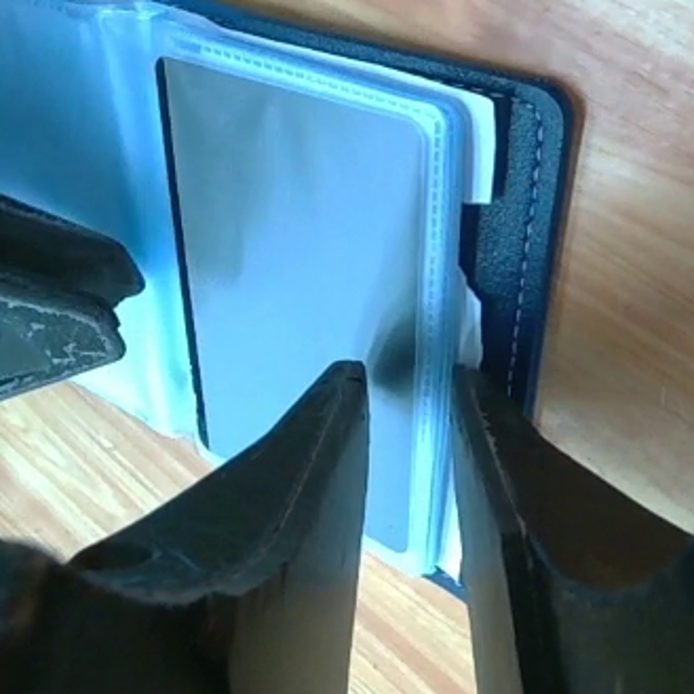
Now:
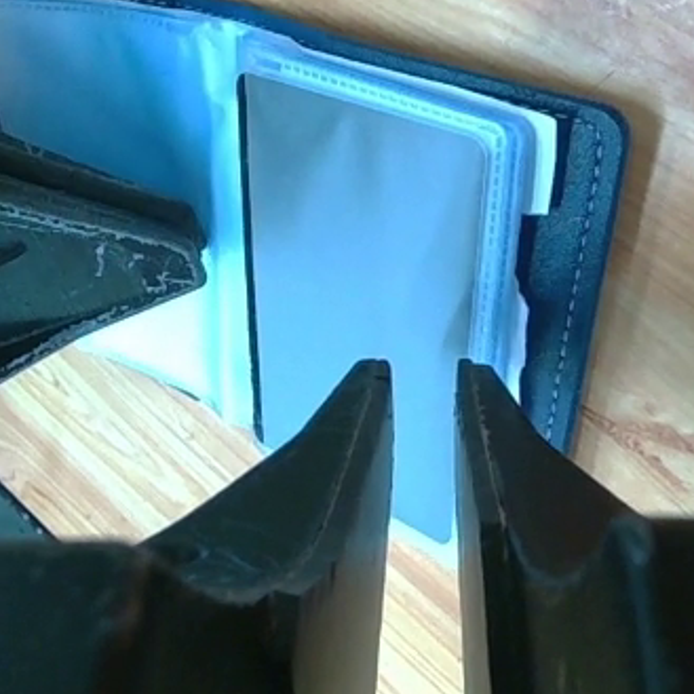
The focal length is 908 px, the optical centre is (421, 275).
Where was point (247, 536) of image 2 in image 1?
on the gripper
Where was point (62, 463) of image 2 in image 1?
[9, 478]
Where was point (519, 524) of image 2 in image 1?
on the gripper
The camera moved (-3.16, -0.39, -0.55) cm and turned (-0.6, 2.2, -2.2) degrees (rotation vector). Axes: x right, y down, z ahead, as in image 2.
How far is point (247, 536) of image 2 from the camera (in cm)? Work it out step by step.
Match in image 1: it moves with the camera, so can't triangulate
Estimated depth ~ 7.7 cm
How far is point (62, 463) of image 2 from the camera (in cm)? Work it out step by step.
Match in image 1: (9, 478)
Lens distortion: small
Corrected for the turn = (9, 478) rotated by (0.6, -2.2, 2.2) degrees = (-40, 455)
Parallax in x = -40 - 62 = -102 px
Pixels from centre = -40 - 421 = -461 px
Depth = (focal length * move right - pixels from centre * move ahead) / parallax = (908 * (-3.16) - (-461) * (-0.55)) / (-102) = (-2869.28 - 253.55) / (-102) = -3122.83 / (-102) = 30.6 cm
